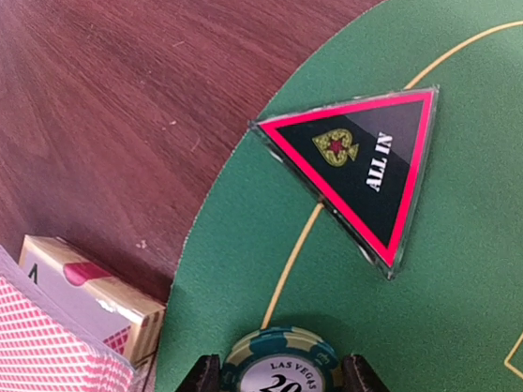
[request] Is the green chip located at (280, 382) the wrong answer to 'which is more to the right in this image, the green chip located at (280, 382) or the pink-backed deck located at (41, 355)?'
[reply] No.
[request] If I nudge the green chip located at (280, 382) away from the pink-backed deck located at (41, 355), which way does it travel in the photo, right or left?
[reply] Right.
